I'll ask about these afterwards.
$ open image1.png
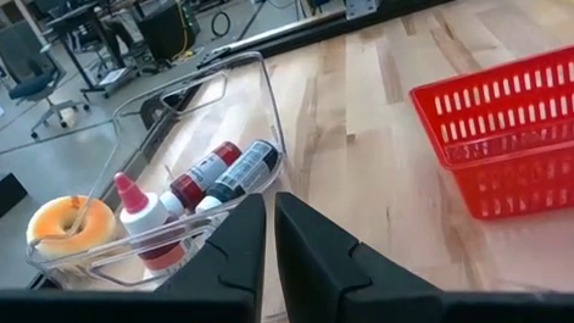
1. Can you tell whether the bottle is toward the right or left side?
left
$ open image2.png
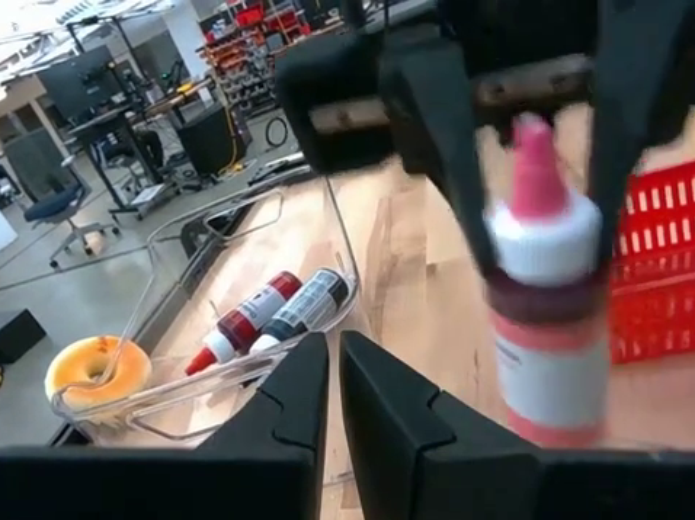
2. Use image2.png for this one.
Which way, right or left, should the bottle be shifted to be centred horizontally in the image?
left
